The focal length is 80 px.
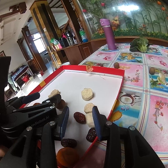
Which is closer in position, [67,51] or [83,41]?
[83,41]

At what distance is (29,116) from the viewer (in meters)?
0.08

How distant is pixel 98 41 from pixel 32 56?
312.3cm

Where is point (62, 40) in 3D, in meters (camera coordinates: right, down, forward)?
(-0.444, -0.934, 1.464)

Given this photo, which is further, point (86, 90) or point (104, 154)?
point (86, 90)

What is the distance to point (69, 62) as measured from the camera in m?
1.77

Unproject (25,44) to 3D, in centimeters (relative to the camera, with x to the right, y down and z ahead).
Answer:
(-302.0, -212.5, 300.2)

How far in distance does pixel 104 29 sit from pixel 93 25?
106.0 cm

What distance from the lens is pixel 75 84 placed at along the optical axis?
24.9 centimetres

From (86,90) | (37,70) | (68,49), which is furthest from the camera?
(37,70)

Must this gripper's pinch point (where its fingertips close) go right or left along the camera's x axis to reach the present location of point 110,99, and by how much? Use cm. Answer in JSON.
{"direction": "right", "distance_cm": 6.4}

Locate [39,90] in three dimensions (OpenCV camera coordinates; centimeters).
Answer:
(-16.7, 2.5, 26.8)

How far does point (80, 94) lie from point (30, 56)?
469.2 cm

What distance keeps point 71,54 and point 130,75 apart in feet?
5.04

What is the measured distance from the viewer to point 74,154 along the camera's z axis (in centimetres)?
7.8

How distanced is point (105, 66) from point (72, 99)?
0.20 meters

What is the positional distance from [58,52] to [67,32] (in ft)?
1.95

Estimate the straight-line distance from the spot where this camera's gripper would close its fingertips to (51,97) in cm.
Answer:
6.1

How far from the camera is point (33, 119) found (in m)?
0.07

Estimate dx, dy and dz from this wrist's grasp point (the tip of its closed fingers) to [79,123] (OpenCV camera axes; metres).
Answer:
(-0.004, 0.034, 0.014)

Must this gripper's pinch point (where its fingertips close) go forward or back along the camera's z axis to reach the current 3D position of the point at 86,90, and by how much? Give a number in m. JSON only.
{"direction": "forward", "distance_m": 0.061}

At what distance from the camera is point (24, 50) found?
130.23 inches

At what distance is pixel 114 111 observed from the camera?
0.481 feet

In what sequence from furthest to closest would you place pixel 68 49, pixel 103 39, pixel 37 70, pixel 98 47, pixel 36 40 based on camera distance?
pixel 36 40, pixel 37 70, pixel 68 49, pixel 98 47, pixel 103 39

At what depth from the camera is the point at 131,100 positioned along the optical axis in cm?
15.1

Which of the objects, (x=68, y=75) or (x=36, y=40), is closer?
(x=68, y=75)

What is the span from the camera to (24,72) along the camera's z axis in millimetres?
2767
